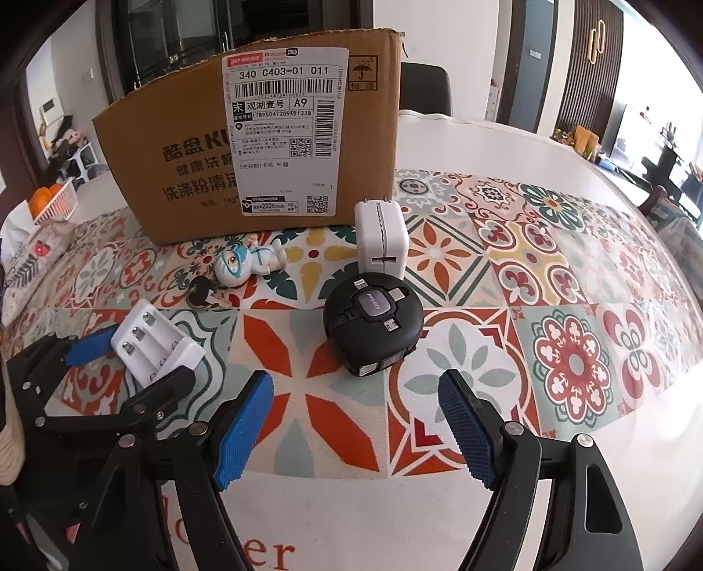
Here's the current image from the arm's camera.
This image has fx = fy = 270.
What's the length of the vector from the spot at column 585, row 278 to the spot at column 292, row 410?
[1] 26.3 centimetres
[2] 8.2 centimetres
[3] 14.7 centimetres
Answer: [1] 26.3 centimetres
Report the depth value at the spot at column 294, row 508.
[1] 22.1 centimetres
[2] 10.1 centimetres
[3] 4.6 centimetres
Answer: [2] 10.1 centimetres
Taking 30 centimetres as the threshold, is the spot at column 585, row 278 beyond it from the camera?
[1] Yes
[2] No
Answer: [2] No
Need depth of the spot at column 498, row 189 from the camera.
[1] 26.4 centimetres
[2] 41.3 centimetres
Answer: [1] 26.4 centimetres
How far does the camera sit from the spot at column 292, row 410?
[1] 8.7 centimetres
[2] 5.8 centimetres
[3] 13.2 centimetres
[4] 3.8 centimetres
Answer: [3] 13.2 centimetres
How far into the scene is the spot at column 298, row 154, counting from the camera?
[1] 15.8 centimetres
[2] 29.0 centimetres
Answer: [1] 15.8 centimetres
